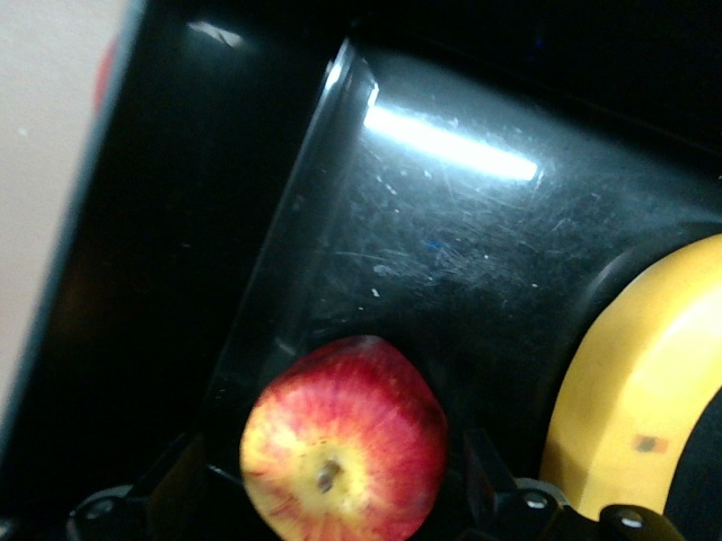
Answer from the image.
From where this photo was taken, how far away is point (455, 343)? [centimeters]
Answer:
around 18.8 cm
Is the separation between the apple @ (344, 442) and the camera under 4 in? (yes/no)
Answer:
no
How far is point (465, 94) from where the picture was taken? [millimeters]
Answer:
around 175 mm
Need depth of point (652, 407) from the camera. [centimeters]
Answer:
around 14.3 cm
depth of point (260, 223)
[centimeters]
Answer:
around 18.2 cm
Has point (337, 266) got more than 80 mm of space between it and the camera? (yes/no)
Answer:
yes
